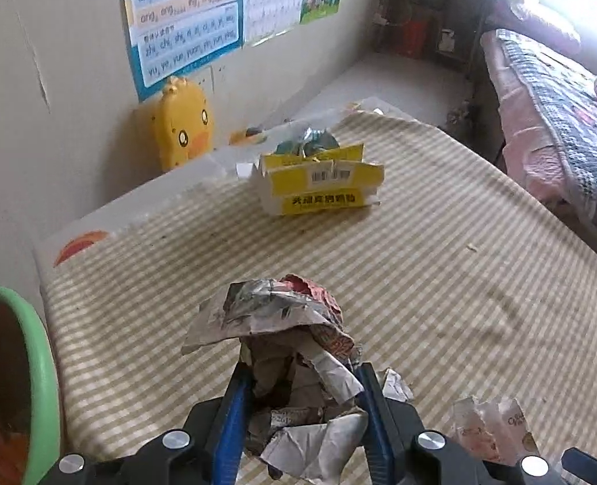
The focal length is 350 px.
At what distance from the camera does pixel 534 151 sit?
49.8 centimetres

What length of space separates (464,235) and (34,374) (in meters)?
0.406

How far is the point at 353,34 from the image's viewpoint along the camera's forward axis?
5.437ft

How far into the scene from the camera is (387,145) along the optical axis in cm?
44.1

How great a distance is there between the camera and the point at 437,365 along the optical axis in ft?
0.810

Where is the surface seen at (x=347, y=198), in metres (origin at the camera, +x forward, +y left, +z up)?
(0.344, -0.048, 0.044)

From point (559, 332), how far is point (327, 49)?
4.963ft

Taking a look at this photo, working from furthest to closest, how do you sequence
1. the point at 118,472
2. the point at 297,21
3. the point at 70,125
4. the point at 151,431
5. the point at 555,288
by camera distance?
the point at 297,21 → the point at 70,125 → the point at 555,288 → the point at 151,431 → the point at 118,472

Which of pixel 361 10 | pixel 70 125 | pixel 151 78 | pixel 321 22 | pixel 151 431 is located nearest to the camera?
pixel 151 431

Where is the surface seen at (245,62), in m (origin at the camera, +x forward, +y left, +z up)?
(0.923, 0.151, 0.524)

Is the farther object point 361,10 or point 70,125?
point 361,10

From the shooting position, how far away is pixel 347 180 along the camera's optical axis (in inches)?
12.95

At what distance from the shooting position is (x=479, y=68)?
1879 mm

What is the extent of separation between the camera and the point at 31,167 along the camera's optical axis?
440 mm

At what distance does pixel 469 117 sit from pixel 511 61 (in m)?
0.406

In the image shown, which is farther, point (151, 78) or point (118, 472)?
point (151, 78)

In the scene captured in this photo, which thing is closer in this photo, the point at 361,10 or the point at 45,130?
the point at 45,130

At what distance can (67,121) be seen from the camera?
0.479m

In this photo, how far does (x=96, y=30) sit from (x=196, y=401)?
59.4 cm

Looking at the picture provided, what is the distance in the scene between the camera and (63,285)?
27.1cm

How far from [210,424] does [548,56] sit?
5.871 feet

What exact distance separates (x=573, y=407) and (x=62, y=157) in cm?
76.9

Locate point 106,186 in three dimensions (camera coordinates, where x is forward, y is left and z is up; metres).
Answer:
(0.625, 0.381, 0.122)
